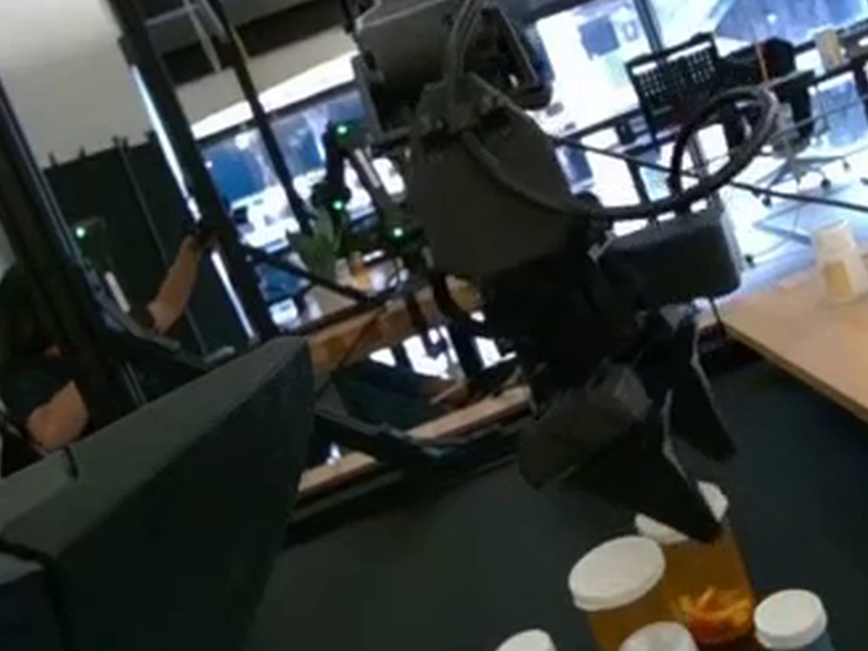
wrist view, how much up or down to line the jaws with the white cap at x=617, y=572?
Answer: 21.8 cm down
